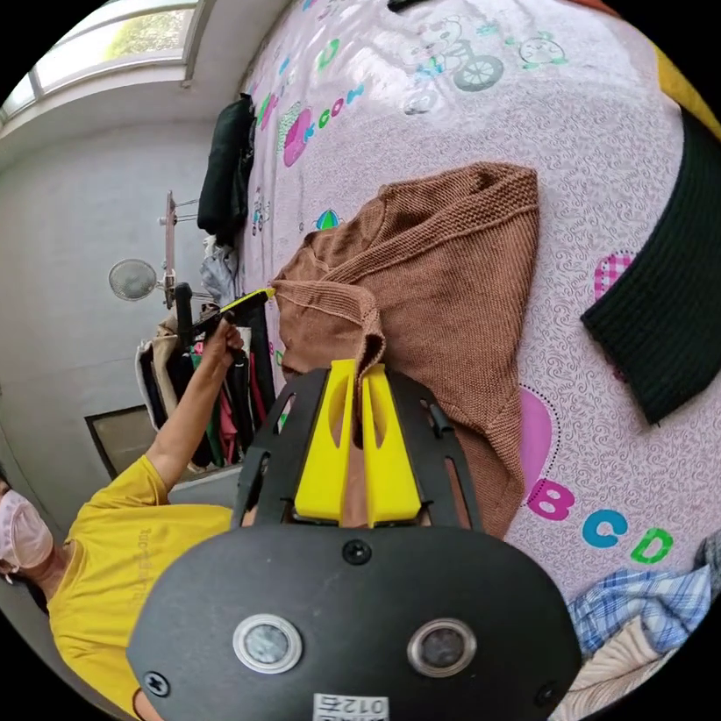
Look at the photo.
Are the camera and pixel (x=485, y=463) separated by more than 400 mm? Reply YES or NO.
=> NO
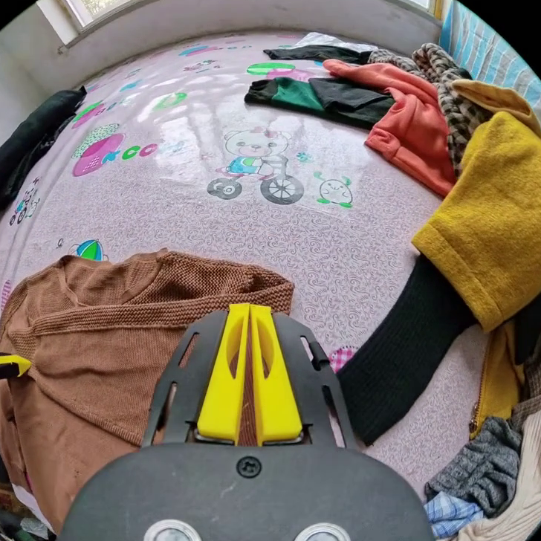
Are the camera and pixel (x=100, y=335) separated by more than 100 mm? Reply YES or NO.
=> YES
